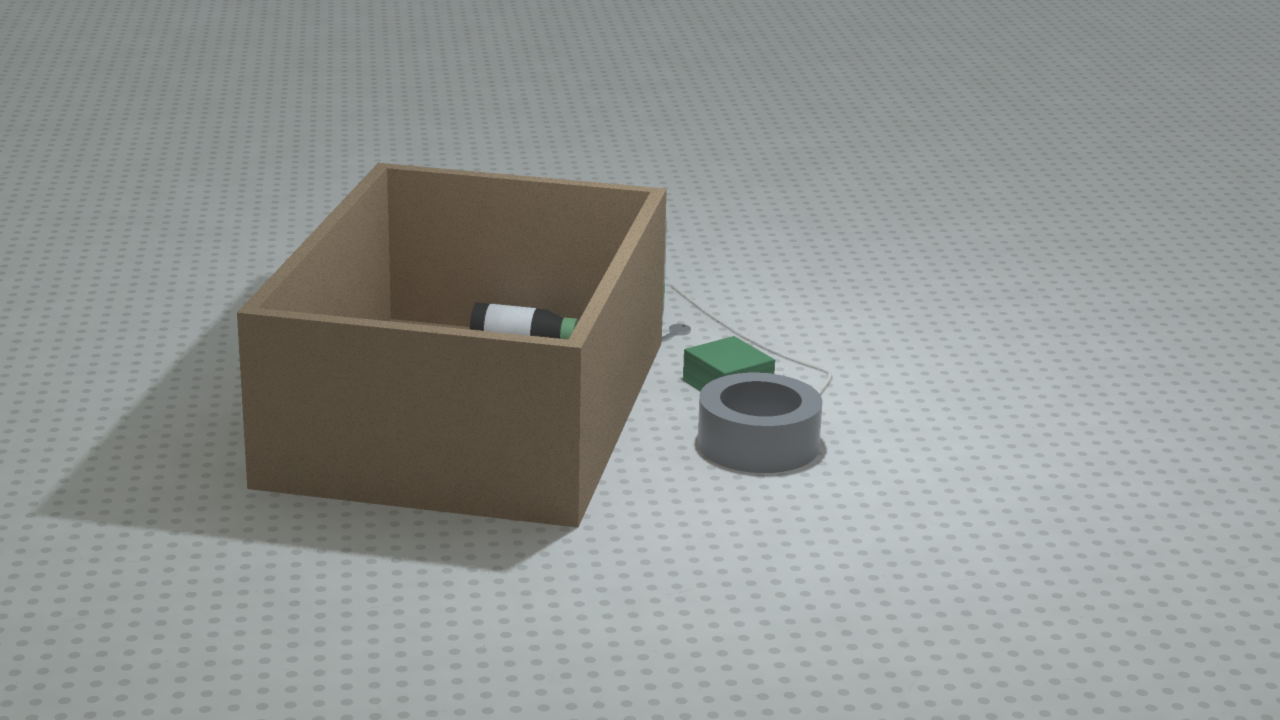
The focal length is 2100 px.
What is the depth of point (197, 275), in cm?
230.0
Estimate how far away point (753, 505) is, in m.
1.851
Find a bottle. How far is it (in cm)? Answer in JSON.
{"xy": [521, 321], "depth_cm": 211.1}
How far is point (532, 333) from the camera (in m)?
2.108
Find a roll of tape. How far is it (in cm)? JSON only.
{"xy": [759, 422], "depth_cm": 189.4}
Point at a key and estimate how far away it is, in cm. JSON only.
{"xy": [677, 331], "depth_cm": 218.6}
